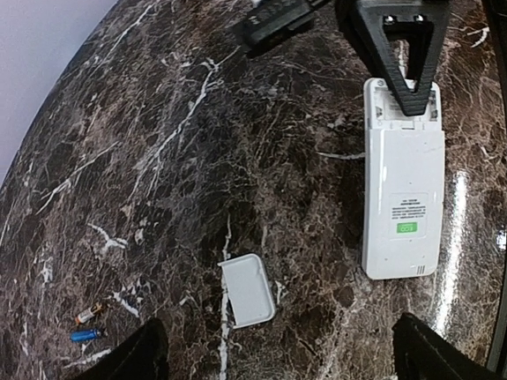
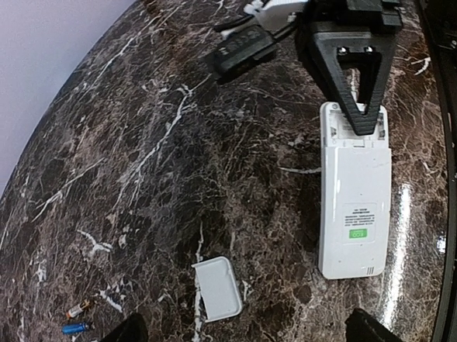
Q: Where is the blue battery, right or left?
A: left
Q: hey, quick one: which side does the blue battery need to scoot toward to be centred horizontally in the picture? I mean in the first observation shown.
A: right
